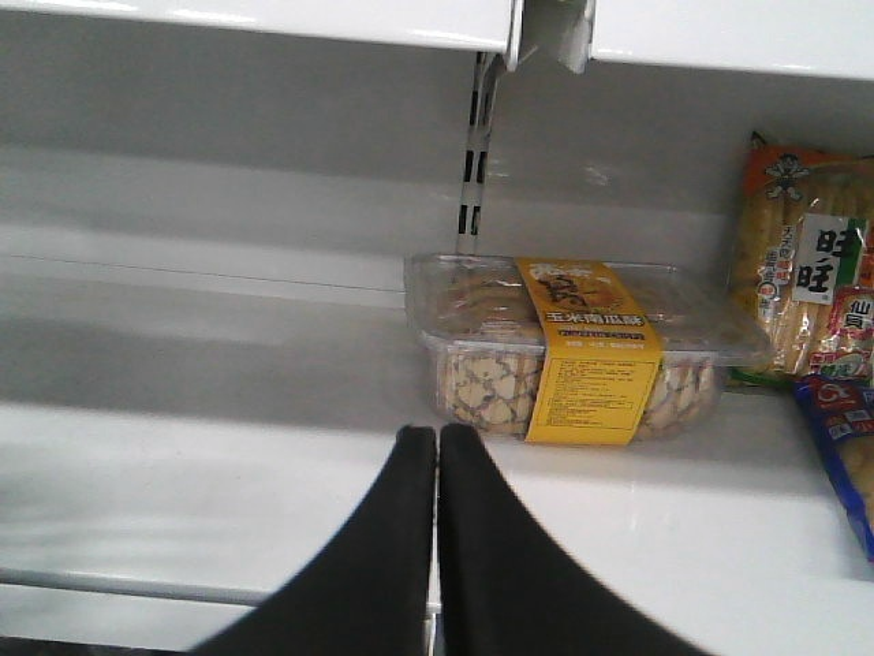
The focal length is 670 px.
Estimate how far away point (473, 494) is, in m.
0.091
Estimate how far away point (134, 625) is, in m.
0.333
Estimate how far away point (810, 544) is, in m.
0.388
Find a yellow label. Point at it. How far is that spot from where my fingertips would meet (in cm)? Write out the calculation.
Where the fingertips would meet: pixel (434, 473), depth ≈ 12.0 cm
Yellow label: pixel (602, 362), depth ≈ 40.9 cm
Ahead = object depth - fingertip depth = 40.9 - 12.0 = 28.9 cm
Right of the fingertips ≈ 10.2 cm
Down from the fingertips ≈ 0.5 cm
Total distance = √(ahead² + right² + down²) = √(28.9² + 10.2² + 0.5²) = 30.7 cm
